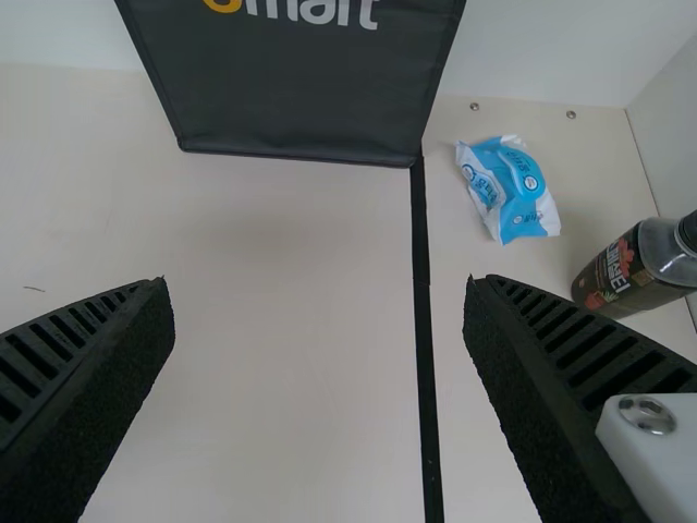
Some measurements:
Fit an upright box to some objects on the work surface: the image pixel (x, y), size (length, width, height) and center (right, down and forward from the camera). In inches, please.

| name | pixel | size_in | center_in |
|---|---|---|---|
| blue and white packet | [511, 194] | [5.2, 3.4, 2.6] | [7.3, -3.4, 19.5] |

